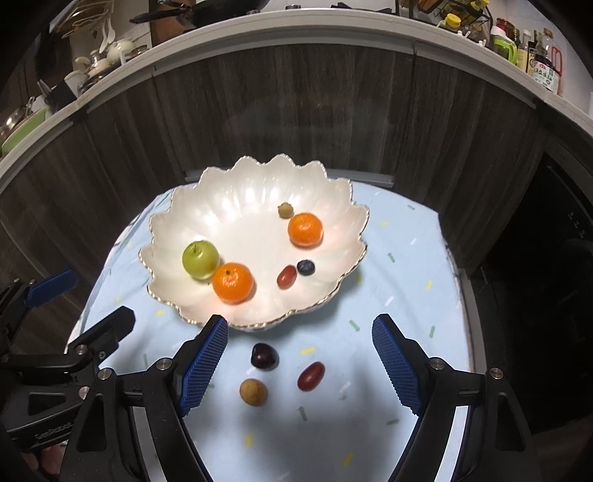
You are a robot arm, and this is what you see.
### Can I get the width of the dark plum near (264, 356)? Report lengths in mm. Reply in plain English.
In reality, the dark plum near (264, 356) is 28 mm wide.

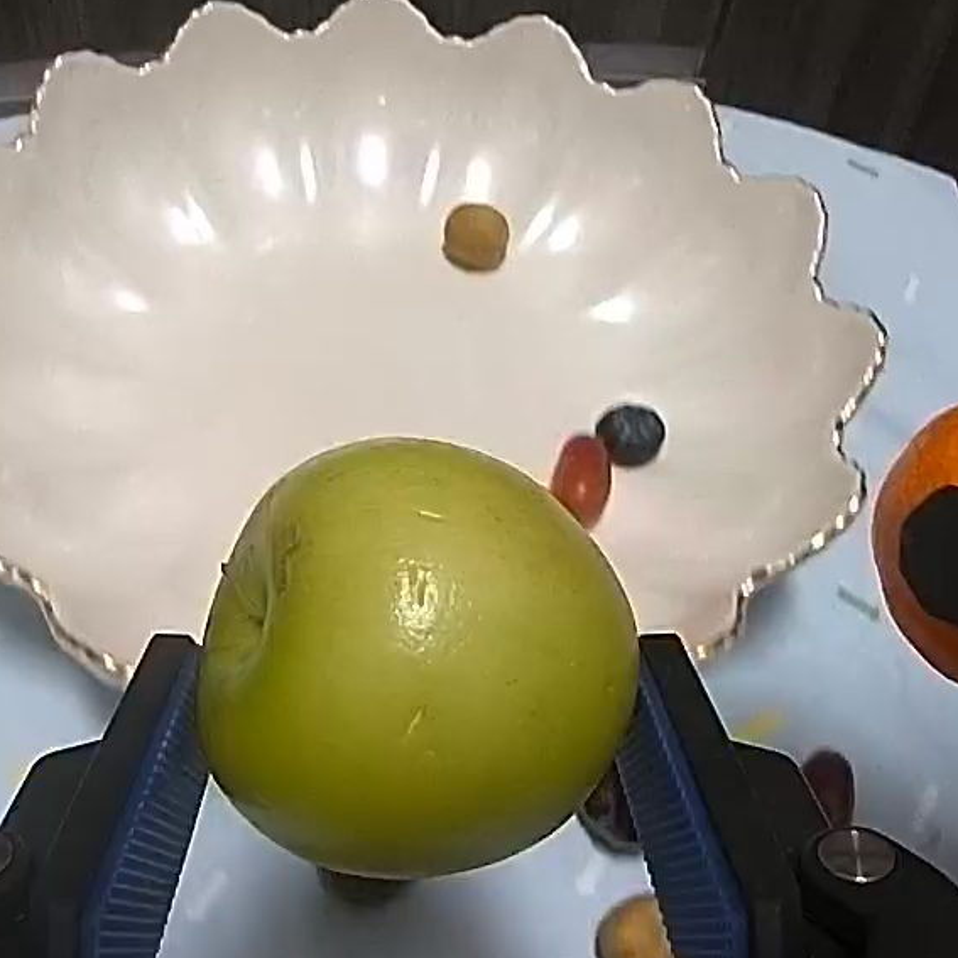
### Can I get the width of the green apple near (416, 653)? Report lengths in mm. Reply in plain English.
In reality, the green apple near (416, 653) is 45 mm wide.

